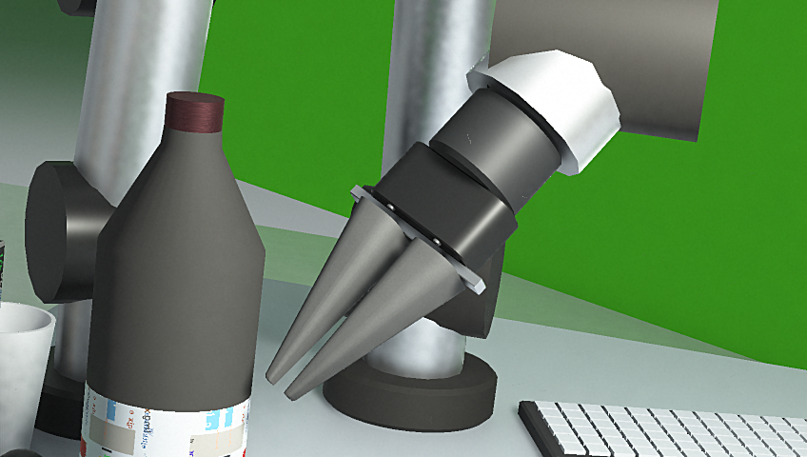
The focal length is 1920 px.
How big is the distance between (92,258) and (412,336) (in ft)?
0.888

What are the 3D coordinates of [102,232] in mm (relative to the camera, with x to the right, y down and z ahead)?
(-156, 2, 995)

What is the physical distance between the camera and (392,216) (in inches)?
39.93

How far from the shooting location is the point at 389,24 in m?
5.889

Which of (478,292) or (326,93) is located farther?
(326,93)

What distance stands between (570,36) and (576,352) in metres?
0.774

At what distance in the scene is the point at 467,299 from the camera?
1452 millimetres

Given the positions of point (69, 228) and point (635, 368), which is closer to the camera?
point (69, 228)

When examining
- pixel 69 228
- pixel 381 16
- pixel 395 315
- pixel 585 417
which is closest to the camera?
pixel 395 315

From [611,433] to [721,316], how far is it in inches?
145.51

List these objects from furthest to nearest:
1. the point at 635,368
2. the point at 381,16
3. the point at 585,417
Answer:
the point at 381,16 > the point at 635,368 > the point at 585,417

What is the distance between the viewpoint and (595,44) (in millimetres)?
988

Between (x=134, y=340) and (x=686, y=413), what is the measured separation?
67.5 centimetres

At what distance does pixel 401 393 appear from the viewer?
1.457m

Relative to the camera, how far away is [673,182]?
517.3cm

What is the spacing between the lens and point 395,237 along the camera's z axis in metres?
1.004

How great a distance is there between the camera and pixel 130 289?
0.971m

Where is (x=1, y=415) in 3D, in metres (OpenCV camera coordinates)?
(-0.272, 0.126, 1.296)

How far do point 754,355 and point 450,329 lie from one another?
144.32 inches

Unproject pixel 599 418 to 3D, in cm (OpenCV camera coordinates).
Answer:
(15.3, 14.8, 149.8)

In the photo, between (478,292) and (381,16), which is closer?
(478,292)

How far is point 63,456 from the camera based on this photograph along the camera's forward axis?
1332 millimetres

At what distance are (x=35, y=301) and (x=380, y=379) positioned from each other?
3438 mm
